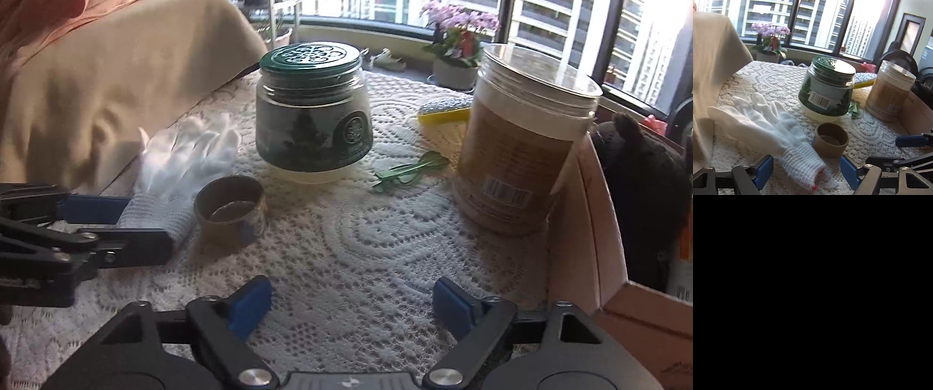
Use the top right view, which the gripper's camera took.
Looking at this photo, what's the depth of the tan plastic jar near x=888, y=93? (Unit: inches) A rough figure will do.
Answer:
Around 11 inches.
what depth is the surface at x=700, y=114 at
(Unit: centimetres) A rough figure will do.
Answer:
I'd say 17 centimetres.
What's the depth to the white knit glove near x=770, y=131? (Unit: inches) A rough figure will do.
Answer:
That's 7 inches.
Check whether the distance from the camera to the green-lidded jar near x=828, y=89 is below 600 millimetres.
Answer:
yep
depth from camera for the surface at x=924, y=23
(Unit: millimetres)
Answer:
1595 millimetres or so.
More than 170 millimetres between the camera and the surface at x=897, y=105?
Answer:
yep
